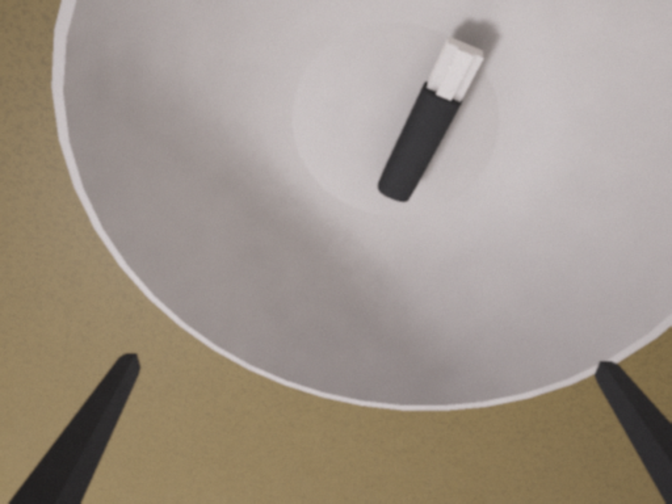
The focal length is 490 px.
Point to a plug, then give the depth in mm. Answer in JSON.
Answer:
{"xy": [429, 120], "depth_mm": 158}

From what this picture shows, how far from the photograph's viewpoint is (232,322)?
195 millimetres

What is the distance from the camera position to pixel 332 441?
33.4 cm

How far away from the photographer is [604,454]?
28.6 cm

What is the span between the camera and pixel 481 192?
0.609 feet

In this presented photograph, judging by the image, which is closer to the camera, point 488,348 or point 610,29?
point 610,29

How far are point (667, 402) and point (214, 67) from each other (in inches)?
10.42

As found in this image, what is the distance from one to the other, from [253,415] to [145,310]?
108 millimetres

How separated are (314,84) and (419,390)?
12.2cm

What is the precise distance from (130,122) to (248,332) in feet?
0.30

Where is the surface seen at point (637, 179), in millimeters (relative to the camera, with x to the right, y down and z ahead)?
(90, -22, 145)

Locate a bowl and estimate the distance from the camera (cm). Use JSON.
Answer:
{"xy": [295, 151], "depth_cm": 19.0}

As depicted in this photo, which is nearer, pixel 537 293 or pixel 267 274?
pixel 537 293

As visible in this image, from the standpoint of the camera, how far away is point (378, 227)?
205mm

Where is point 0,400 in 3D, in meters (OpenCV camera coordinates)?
(-0.270, 0.120, 0.391)

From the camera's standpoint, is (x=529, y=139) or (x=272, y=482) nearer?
(x=529, y=139)

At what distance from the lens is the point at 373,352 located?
0.667 feet

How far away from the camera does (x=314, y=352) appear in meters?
0.20

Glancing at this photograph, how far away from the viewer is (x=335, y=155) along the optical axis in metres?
0.19
